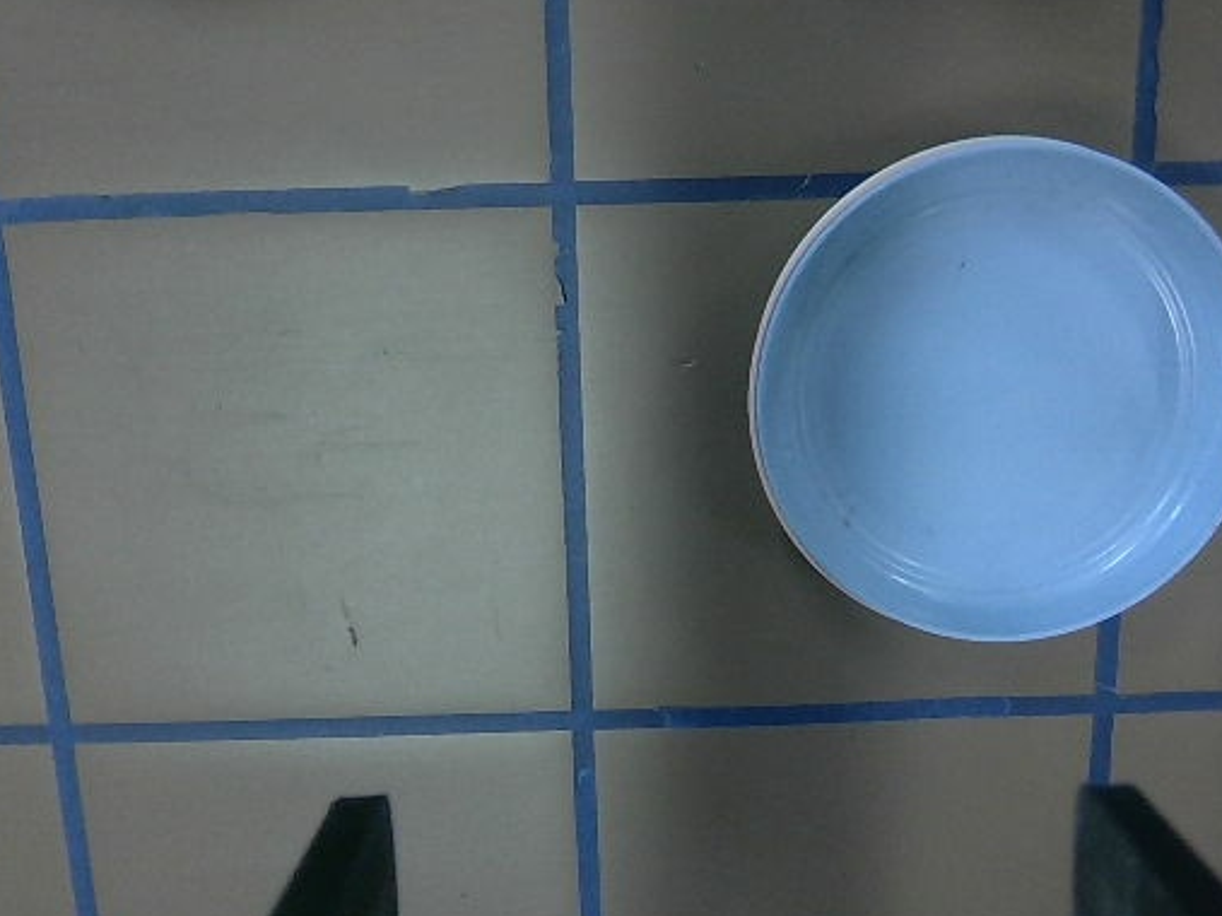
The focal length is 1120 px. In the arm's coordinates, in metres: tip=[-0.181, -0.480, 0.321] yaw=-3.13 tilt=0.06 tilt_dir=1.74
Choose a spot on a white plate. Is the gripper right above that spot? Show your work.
White plate: pixel (1011, 367)
Where the gripper would land: (666, 417)
Gap right in the image ≈ 0.147 m
Gap up in the image ≈ 0.019 m
Image right, in the arm's axes = (cos(yaw), sin(yaw)) = (cos(-3.13), sin(-3.13)) = (-1.000, -0.012)
Image up, in the arm's axes = (-sin(yaw), cos(yaw)) = (0.012, -1.000)
Move = gap right × image right + gap up × image up = 0.147 × (-1.000, -0.012) + 0.019 × (0.012, -1.000) = (-0.147, -0.021) m
Goal = tip + move = (-0.181, -0.480) + (-0.147, -0.021) = (-0.328, -0.501) m
Length of the move = √((-0.147)² + (-0.021)²) = 0.148 m
Lined up (within 0.02 m)? 0.148 ≥ 0.02, so no
